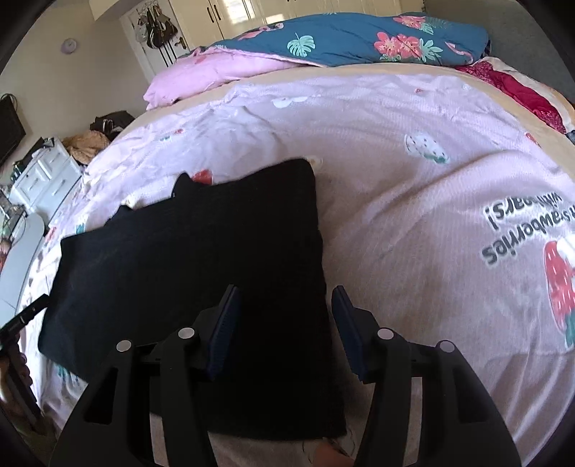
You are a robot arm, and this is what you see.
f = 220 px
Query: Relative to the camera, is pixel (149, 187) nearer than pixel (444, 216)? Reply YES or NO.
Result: NO
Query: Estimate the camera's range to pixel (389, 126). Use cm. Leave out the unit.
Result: 25.1
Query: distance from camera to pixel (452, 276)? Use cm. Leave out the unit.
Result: 12.5
